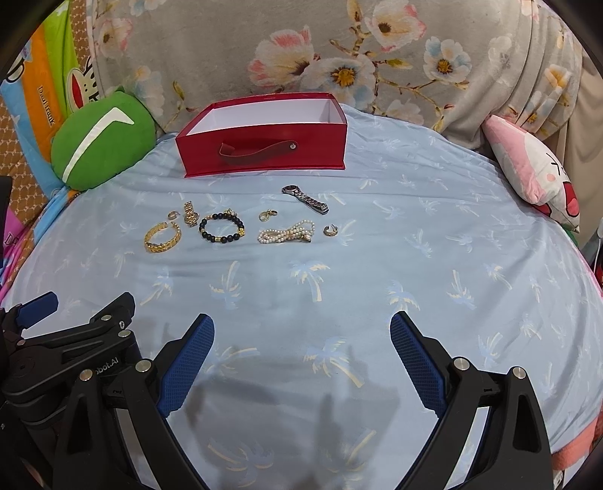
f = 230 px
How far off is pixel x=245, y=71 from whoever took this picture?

18.8 inches

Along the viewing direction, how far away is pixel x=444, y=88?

18.4 inches

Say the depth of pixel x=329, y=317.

8.4 inches

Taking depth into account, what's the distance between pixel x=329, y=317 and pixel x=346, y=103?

24.6 inches

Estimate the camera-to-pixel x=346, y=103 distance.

22.6 inches

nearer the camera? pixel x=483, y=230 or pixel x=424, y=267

pixel x=424, y=267

